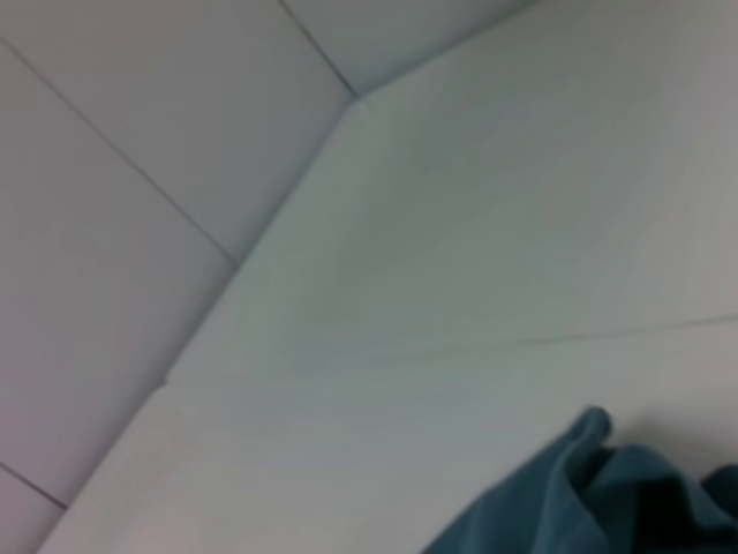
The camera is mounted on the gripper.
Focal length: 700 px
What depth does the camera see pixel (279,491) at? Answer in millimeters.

548 mm

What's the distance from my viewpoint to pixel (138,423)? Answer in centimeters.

84.3 cm

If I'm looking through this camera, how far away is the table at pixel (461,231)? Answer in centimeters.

63.9 cm

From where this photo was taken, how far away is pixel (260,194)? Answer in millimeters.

1056 mm

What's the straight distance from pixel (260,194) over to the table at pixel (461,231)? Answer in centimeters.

49.5 cm

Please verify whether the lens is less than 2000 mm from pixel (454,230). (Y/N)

Y

